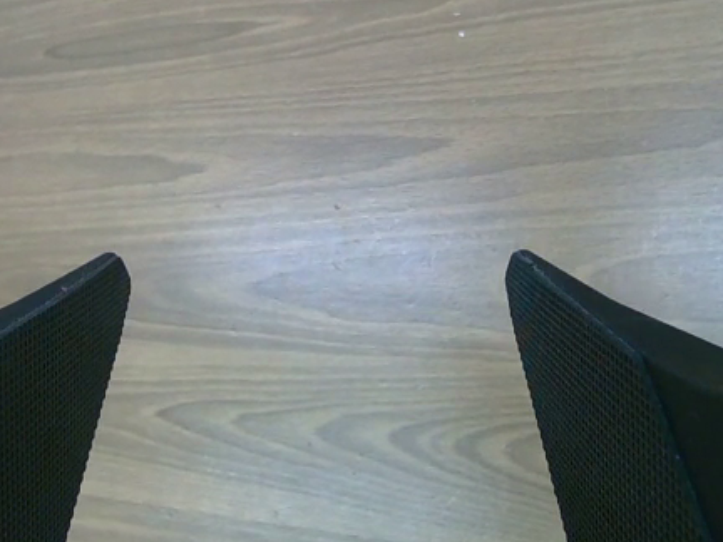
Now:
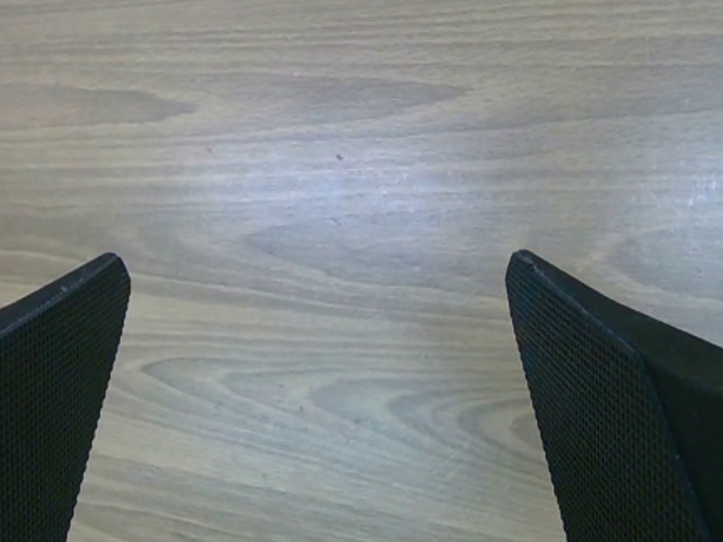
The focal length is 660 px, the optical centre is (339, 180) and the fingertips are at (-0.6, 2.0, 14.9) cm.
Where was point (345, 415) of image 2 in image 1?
[351, 448]
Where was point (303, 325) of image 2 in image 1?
[308, 364]
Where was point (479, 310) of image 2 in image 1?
[470, 341]
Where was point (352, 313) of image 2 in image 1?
[353, 351]
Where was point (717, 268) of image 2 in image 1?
[682, 292]
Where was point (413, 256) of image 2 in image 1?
[408, 294]
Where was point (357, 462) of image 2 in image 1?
[363, 493]
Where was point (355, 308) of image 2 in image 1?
[356, 346]
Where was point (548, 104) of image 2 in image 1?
[522, 151]
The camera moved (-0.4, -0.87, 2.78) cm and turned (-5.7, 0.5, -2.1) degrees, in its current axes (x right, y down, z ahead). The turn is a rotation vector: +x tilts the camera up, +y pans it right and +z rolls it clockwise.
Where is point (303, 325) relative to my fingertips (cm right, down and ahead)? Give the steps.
Match in image 1: (308, 364)
Lens distortion: small
Corrected for the turn = (308, 364) rotated by (5.7, -0.5, 2.1) degrees = (298, 294)
Disparity in y = 294 - 325 = -31 px
Pixels from centre = 294 - 180 = 114 px
Depth = (focal length * move down - pixels from centre * move ahead) / disparity = (660 * (-0.87) - 114 * 2.78) / (-31) = (-574.2 - 316.92) / (-31) = -891.12 / (-31) = 28.7 cm
Right of the camera = (x - centre x) * depth / focal length = (303 - 339) * 28.7 / 660 = -1.6 cm
Down from the camera = (y - centre y) * depth / focal length = (325 - 180) * 28.7 / 660 = 6.3 cm
From the fingertips = (right, down, depth) - fingertips = (-1.6, 6.3, 28.7) - (-0.6, 2.0, 14.9) = (-1.0, 4.3, 13.8) cm
Between the fingers? no
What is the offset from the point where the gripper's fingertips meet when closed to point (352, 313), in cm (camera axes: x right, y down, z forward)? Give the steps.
Match in image 1: (353, 351)
Lens distortion: small
Corrected for the turn = (353, 351) rotated by (5.7, -0.5, 2.1) degrees = (342, 283)
Disparity in y = 283 - 313 = -30 px
Pixels from centre = 283 - 180 = 103 px
Depth = (focal length * move down - pixels from centre * move ahead) / disparity = (660 * (-0.87) - 103 * 2.78) / (-30) = (-574.2 - 286.34) / (-30) = -860.54 / (-30) = 28.7 cm
Right of the camera = (x - centre x) * depth / focal length = (352 - 339) * 28.7 / 660 = 0.6 cm
Down from the camera = (y - centre y) * depth / focal length = (313 - 180) * 28.7 / 660 = 5.8 cm
From the fingertips = (right, down, depth) - fingertips = (0.6, 5.8, 28.7) - (-0.6, 2.0, 14.9) = (1.2, 3.8, 13.8) cm
Between the fingers? no
